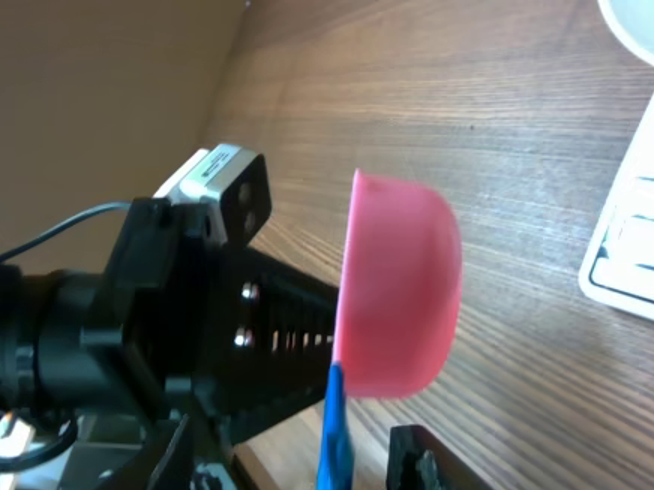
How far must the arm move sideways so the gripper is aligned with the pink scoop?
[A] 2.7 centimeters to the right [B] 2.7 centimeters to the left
A
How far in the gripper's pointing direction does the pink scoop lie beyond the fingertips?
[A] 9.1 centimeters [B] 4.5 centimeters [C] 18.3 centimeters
B
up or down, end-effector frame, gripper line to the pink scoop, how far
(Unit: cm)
1.3 centimeters up.
